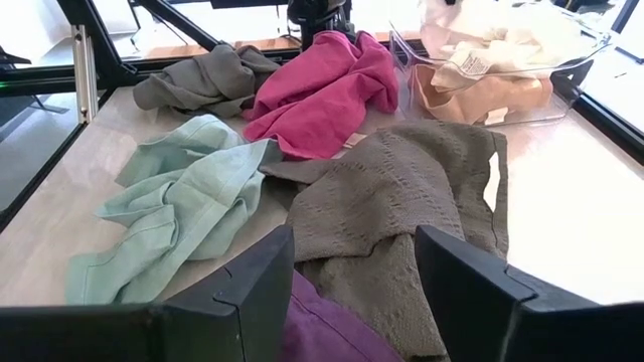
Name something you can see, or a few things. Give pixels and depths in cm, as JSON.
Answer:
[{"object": "pale pink towel", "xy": [473, 101], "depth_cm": 44.3}, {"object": "grey-brown towel", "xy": [403, 202], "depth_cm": 27.4}]

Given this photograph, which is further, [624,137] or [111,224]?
[624,137]

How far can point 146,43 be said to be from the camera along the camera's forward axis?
2.086 ft

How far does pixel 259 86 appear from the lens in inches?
18.74

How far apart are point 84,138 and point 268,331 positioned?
0.516 metres

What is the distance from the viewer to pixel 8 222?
348 millimetres

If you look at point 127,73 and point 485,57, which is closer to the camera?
point 485,57

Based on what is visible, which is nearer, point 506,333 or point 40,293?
point 506,333

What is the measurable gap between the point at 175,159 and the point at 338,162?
17.1 cm

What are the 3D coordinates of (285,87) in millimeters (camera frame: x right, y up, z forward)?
(-55, 123, 428)

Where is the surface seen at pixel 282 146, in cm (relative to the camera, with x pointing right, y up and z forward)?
(-5.1, 4.0, 37.2)

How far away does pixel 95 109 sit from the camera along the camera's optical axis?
1.643ft

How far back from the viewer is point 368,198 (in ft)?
0.968

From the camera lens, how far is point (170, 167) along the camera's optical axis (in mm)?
340

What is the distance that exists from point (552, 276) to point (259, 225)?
0.276 m

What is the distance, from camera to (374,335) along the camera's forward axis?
206 millimetres

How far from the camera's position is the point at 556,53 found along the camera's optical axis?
42.9 centimetres

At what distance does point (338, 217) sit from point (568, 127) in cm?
36.5
